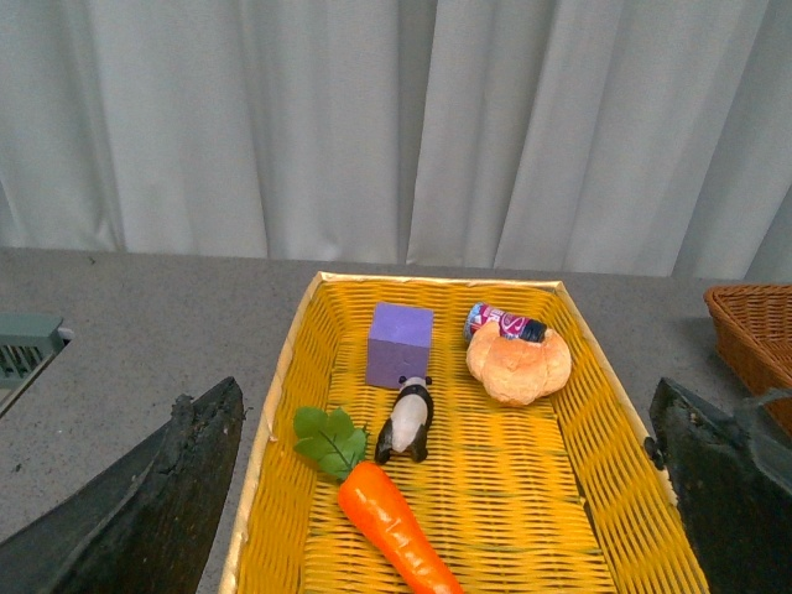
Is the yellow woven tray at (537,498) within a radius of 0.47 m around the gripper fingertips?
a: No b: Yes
b: Yes

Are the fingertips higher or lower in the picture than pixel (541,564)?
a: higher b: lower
a: higher

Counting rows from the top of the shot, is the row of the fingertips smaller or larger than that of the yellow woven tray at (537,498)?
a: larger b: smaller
b: smaller

